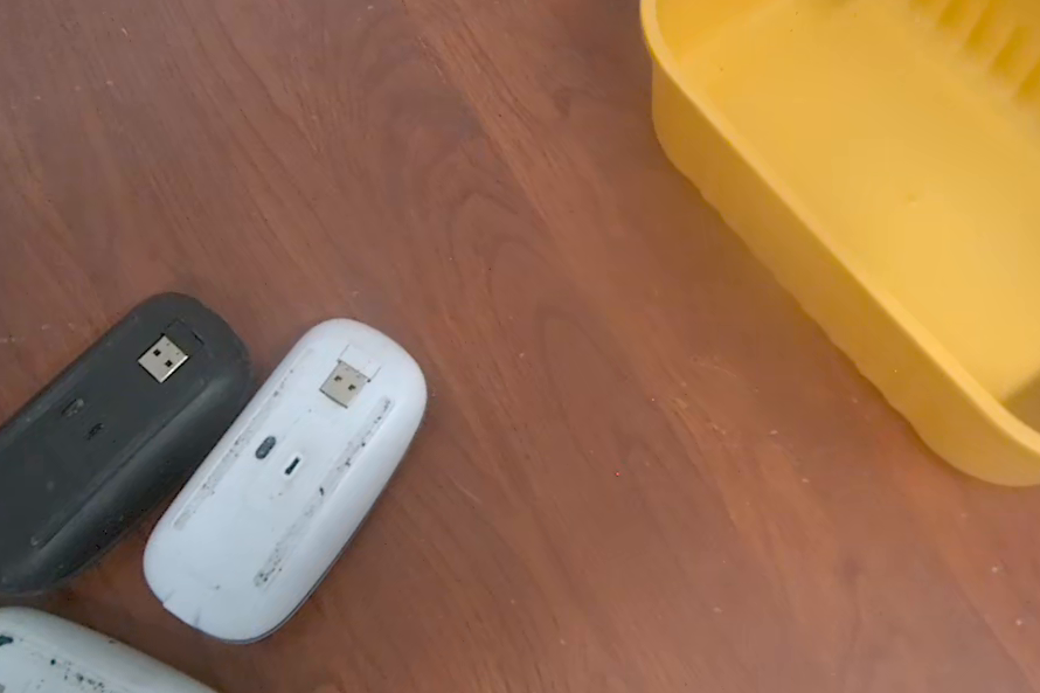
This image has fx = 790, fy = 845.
> Where along the depth axis is the clean white mouse near (260, 521), counting from the camera?
(1) 11.4 cm
(2) 17.3 cm
(3) 40.0 cm
(4) 26.3 cm
4
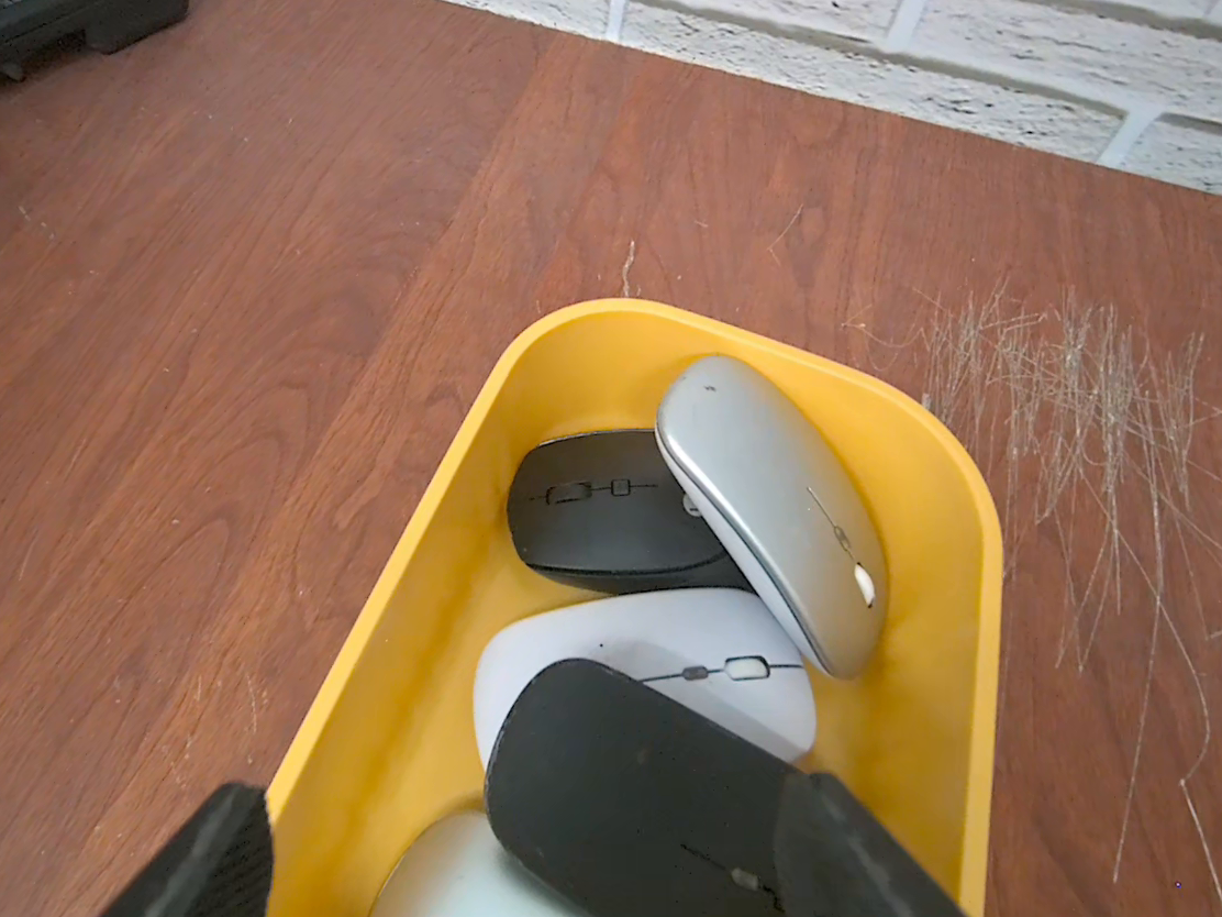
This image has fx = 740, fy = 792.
> Where along the depth axis is the black mouse near (606, 530), counting from the camera?
(1) 13.1 cm
(2) 106.2 cm
(3) 52.9 cm
(4) 26.4 cm
4
